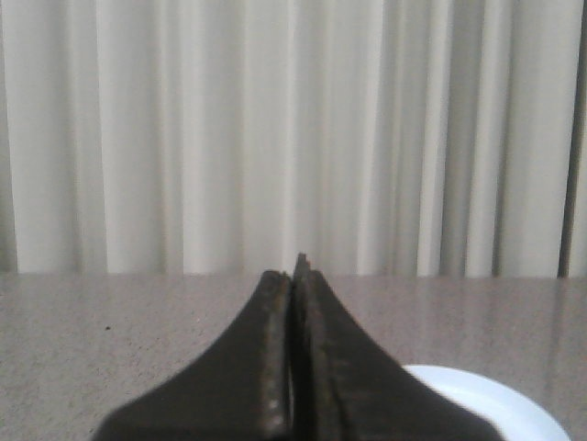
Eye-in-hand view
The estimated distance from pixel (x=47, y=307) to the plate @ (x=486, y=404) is 58.9 centimetres.
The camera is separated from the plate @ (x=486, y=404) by 42.6 centimetres.
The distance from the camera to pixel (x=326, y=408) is 6.9 centimetres.
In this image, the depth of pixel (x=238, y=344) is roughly 8.1 centimetres.
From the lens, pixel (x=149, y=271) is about 81.4 centimetres away.
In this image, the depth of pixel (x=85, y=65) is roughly 75.2 centimetres.
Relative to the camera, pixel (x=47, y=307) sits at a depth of 65.9 centimetres.
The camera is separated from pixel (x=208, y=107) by 74.2 centimetres.
